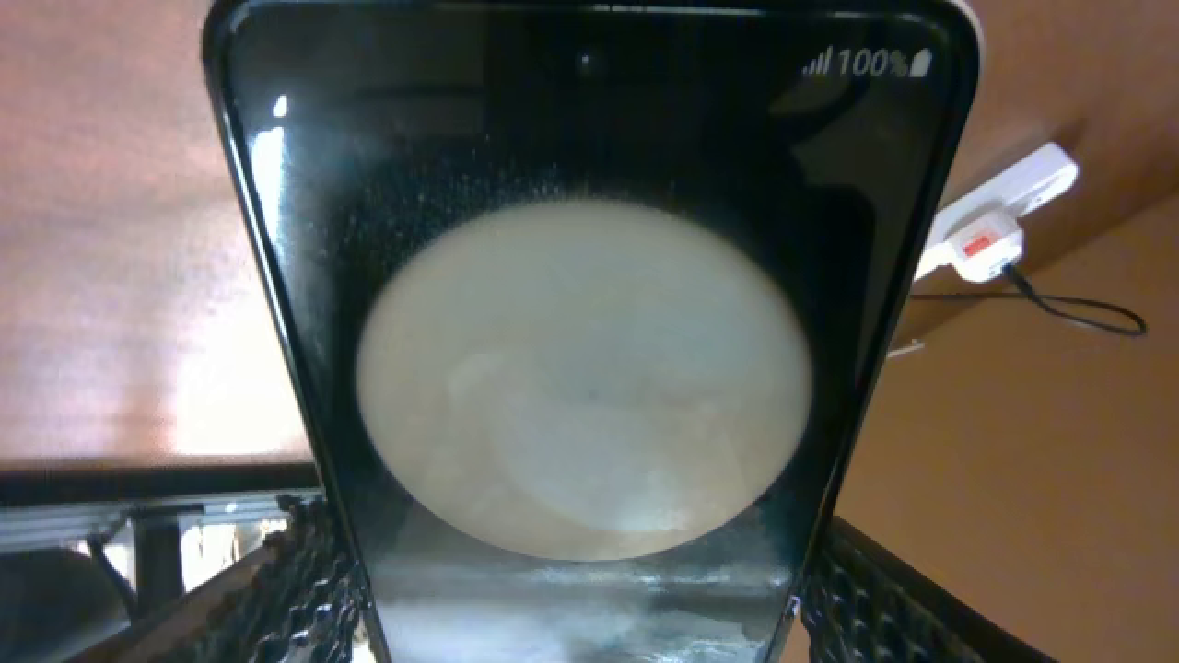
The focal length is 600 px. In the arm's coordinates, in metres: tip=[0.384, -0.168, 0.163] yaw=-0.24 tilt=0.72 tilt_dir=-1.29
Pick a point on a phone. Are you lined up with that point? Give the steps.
Phone: at (518, 164)
Going straight down, the gripper lands at: (584, 544)
Error right in the picture ≈ 0.005 m (as if seen from straight overhead; perspective puts the point's pixel left of the landing spot)
Error up in the picture ≈ 0.055 m
Picture right, in the arm's axes = (cos(yaw), sin(yaw)) = (cos(-0.24), sin(-0.24)) = (0.971, -0.238)
Picture up, in the arm's axes = (-sin(yaw), cos(yaw)) = (0.238, 0.971)
Move = error right × picture right + error up × picture up = 0.005 × (0.971, -0.238) + 0.055 × (0.238, 0.971) = (0.018, 0.052) m
New position = tip + move = (0.384, -0.168) + (0.018, 0.052) = (0.402, -0.116) m
Distance to move = √(0.018² + 0.052²) = 0.055 m
Lined up (within 0.02 m)? 0.055 ≥ 0.02, so no
